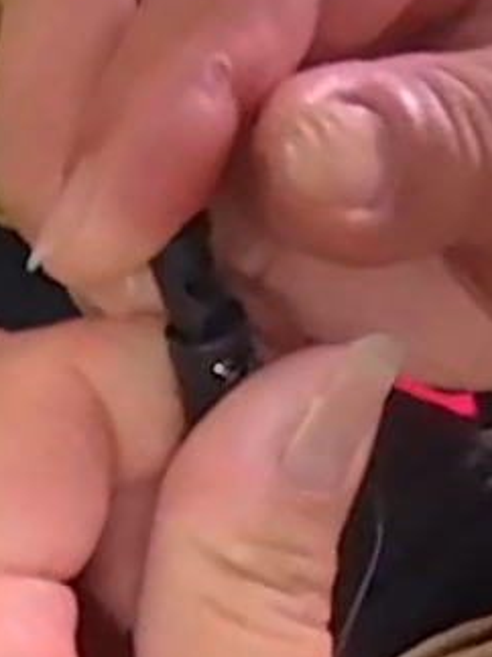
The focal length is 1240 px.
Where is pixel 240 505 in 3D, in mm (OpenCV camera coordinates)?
(-1, 18, 128)

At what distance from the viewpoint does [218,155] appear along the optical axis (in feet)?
0.41

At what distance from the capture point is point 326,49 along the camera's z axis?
13.8cm

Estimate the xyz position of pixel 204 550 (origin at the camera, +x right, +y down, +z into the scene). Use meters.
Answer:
(-0.004, 0.022, 0.128)

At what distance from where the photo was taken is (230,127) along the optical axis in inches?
4.93

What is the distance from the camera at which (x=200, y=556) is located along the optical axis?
0.420 ft

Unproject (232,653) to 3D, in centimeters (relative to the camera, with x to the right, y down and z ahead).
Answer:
(-0.1, 3.2, 12.4)

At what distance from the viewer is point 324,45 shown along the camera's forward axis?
0.452ft

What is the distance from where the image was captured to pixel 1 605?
4.42 inches

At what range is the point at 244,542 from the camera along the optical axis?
12.7 cm

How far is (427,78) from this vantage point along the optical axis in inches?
5.30

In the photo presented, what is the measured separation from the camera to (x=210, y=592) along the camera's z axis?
12.7cm
